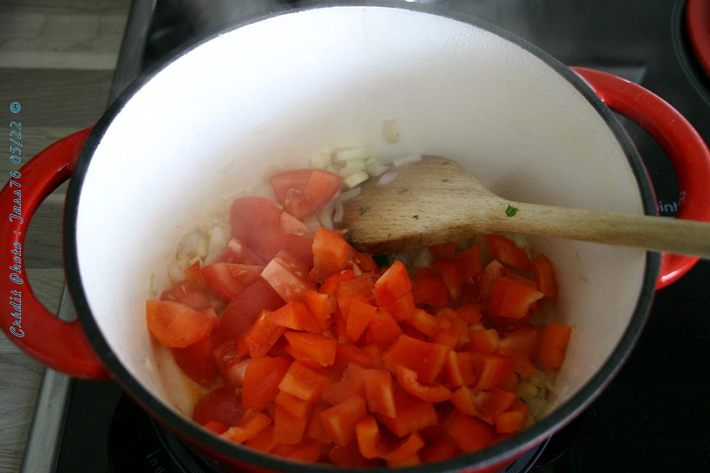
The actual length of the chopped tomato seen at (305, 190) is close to 3.6 cm.
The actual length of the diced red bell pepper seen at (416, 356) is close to 2.6 cm.
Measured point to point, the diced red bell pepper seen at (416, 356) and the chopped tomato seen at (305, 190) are 12.0 cm apart.
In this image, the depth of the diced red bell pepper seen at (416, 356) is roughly 37.0 cm.
